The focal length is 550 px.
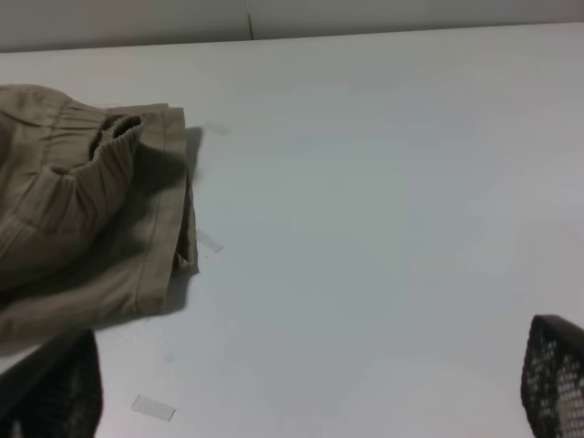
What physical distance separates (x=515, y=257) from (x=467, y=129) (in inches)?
6.52

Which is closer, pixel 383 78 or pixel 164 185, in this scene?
pixel 164 185

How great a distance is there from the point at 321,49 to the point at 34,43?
36.2cm

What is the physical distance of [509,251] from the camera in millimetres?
398

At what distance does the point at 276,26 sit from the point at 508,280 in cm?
44.6

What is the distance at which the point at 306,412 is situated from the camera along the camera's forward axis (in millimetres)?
318

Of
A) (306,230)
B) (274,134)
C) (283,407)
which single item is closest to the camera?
(283,407)

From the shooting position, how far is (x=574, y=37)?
2.094ft

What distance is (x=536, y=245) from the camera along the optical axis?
40.2cm

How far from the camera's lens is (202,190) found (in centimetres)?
47.1

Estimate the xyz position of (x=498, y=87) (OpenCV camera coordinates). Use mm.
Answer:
(213, -135, 578)

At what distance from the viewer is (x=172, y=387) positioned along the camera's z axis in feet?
1.090

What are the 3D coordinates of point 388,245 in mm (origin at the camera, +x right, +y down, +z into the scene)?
(69, 22, 408)

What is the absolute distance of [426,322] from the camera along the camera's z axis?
1.169 ft

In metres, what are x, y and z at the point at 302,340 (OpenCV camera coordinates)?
(0.004, 0.081, 0.351)

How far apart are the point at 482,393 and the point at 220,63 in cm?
48.4

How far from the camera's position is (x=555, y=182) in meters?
0.453

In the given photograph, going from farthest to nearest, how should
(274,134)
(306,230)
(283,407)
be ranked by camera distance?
(274,134), (306,230), (283,407)

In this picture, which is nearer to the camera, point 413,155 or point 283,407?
point 283,407

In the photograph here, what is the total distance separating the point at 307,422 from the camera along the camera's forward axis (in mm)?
313

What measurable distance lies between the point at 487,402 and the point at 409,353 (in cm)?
5.2

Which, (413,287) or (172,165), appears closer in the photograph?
(413,287)

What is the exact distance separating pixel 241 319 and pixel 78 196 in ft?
0.431
